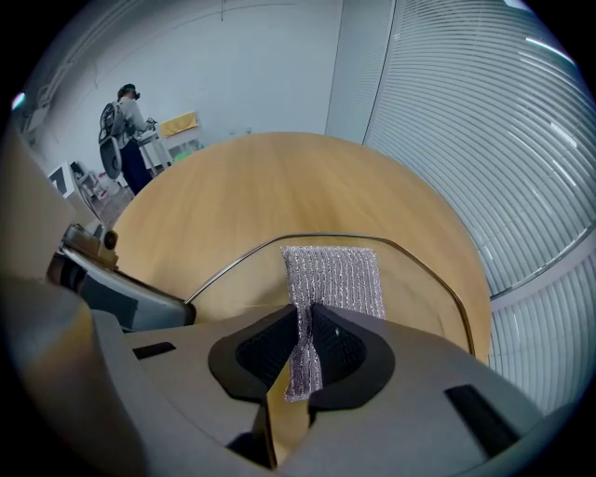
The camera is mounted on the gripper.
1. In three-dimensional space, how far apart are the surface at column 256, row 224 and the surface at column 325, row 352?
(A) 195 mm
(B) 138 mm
A
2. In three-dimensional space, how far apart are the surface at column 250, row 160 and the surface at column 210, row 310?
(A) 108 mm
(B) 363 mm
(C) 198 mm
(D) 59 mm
B
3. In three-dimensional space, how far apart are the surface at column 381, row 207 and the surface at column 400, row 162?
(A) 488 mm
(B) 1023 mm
A
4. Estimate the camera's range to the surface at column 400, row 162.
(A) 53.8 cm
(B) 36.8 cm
A
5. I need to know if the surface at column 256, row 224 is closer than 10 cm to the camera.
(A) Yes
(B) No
B
